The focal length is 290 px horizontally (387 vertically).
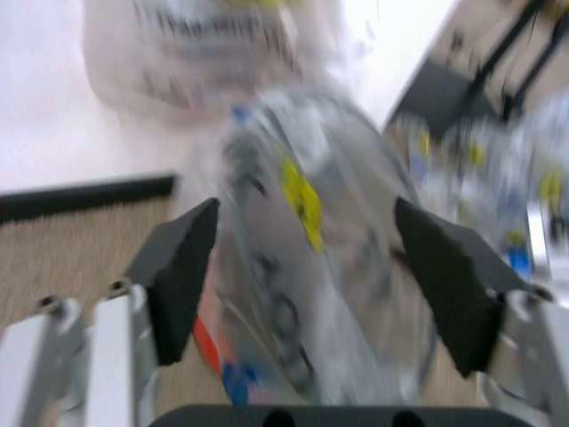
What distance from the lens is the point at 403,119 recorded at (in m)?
0.986

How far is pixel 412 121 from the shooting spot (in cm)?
97.9

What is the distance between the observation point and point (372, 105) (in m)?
0.732

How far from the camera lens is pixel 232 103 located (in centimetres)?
44.5

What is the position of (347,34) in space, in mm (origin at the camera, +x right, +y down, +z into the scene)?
(78, -163, 347)

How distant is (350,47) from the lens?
354 millimetres

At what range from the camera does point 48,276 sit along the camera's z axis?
1.467 feet

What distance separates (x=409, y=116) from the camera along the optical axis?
0.978m

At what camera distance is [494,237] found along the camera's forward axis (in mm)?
869

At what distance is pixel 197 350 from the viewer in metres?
0.482
